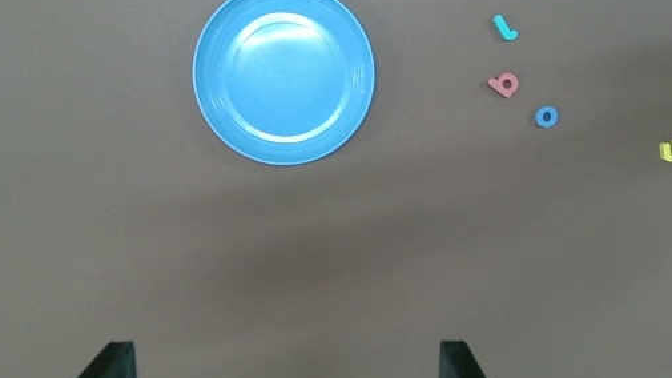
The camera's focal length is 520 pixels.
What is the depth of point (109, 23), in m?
0.568
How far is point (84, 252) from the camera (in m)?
0.613
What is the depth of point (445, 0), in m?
0.576
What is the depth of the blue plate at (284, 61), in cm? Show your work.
Real size: about 19.8 cm
Edges: (193, 73), (374, 73)
Size in the image = 374 - 193 = 181 px
Distance from the camera = focal length * real size / size in the image = 520 * 19.8 / 181 = 56.9 cm
